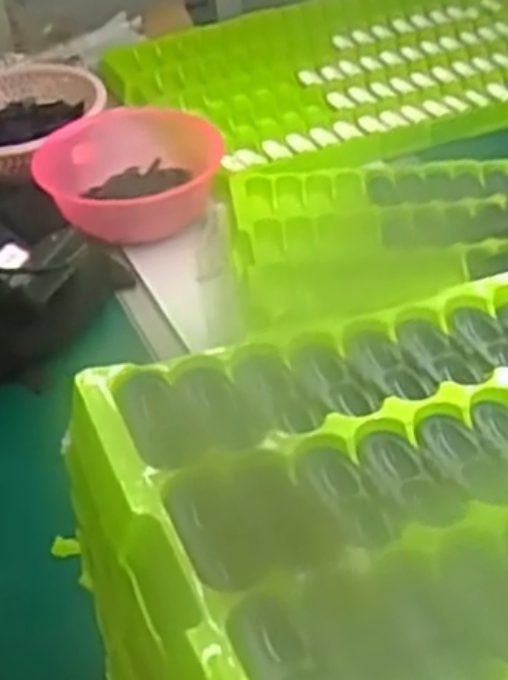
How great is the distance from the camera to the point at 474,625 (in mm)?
375

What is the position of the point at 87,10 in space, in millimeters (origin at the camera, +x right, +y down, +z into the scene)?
(-239, -472, 1475)

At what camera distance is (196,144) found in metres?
1.086

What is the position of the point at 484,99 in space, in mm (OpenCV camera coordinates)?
(272, -283, 1204)

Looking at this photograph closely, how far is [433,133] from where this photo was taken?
1.174 metres

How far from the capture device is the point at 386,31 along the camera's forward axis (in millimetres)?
1312

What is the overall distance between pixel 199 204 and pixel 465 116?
0.353 meters

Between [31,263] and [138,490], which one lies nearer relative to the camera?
[138,490]

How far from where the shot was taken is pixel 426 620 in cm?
37.6

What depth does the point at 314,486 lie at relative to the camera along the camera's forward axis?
449mm

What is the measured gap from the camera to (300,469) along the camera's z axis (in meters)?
0.455

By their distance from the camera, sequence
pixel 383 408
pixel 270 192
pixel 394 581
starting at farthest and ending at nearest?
1. pixel 270 192
2. pixel 383 408
3. pixel 394 581

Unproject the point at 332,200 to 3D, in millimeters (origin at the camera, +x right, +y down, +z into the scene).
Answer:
(80, -142, 1037)

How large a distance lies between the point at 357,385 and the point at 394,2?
39.04 inches

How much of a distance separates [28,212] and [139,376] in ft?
1.865

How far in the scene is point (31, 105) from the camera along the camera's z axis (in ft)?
3.952

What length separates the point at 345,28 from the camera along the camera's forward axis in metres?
1.314

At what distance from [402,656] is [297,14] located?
109.8 centimetres

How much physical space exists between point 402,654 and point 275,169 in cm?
73.9

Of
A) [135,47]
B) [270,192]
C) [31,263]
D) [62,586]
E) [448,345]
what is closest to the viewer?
[448,345]

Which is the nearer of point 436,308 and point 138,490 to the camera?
point 138,490

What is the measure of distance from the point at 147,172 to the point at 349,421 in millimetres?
682
